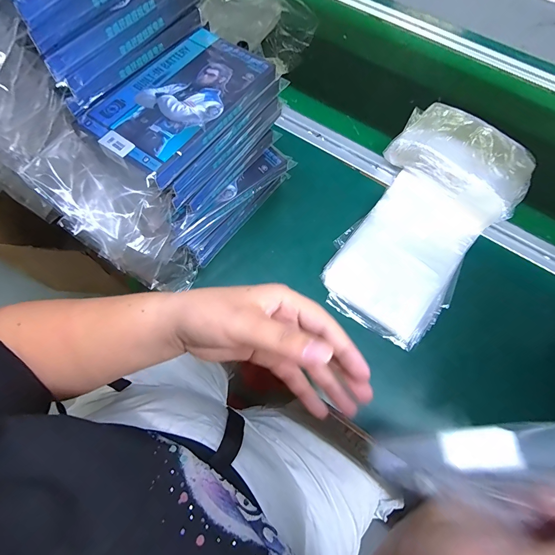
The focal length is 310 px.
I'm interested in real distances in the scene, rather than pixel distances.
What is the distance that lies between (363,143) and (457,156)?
13.8cm

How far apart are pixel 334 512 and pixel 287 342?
363mm

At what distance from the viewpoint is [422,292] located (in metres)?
0.373

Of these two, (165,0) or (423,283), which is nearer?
(165,0)

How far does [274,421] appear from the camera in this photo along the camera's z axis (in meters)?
0.494

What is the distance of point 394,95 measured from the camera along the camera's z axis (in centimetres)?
58.0

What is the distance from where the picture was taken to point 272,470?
0.371 m

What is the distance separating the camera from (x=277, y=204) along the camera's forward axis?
423 millimetres

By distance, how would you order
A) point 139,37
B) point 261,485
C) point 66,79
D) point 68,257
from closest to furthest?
point 66,79
point 139,37
point 261,485
point 68,257

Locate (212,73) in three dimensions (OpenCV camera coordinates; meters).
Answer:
(-0.060, -0.188, 0.286)

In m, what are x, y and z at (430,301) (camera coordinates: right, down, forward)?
(0.181, 0.028, 0.368)

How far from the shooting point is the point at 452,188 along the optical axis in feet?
1.332

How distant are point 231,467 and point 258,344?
0.226 meters

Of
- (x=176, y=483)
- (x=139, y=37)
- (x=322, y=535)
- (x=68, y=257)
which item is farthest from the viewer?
(x=68, y=257)

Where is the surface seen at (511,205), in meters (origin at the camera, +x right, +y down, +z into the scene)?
(0.287, -0.089, 0.382)

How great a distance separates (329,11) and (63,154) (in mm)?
567

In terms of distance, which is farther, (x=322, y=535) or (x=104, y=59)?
(x=322, y=535)

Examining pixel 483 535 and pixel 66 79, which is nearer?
pixel 483 535

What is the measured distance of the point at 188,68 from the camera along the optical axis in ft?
0.953

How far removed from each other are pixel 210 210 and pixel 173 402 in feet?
0.772

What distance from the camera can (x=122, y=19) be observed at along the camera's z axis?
251 millimetres

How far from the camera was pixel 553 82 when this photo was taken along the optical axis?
1.769 feet

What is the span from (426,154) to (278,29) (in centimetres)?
38.8
